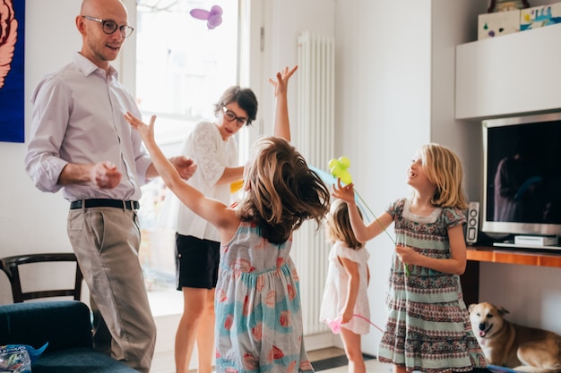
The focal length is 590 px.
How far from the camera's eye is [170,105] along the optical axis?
142 inches

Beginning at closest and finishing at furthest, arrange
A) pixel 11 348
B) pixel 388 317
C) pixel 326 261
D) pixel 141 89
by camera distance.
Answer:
pixel 11 348
pixel 388 317
pixel 141 89
pixel 326 261

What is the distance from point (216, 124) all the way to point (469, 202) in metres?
1.88

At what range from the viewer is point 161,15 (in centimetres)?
354

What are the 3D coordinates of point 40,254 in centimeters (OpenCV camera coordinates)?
(-117, 33, 288)

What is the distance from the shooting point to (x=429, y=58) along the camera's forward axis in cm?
376

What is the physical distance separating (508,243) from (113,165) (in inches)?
103

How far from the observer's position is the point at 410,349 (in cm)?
262

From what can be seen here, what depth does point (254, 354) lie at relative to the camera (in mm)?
1921

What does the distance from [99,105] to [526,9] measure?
2748 mm

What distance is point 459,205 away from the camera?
2.75 meters

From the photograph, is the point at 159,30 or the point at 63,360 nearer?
the point at 63,360

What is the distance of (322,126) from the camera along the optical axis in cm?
415

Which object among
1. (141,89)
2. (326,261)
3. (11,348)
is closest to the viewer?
(11,348)

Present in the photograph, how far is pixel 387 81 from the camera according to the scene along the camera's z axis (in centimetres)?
403

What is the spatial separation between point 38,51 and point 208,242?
130cm

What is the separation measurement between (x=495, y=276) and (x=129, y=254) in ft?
8.89

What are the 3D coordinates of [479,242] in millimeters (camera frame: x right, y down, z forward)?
(1269, 359, 3775)

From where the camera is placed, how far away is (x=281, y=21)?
4043mm

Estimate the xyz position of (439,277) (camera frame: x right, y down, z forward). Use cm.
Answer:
(72, 41, 268)

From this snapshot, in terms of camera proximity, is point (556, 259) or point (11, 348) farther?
point (556, 259)

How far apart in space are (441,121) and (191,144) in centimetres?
175

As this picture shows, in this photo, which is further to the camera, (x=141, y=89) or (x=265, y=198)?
(x=141, y=89)
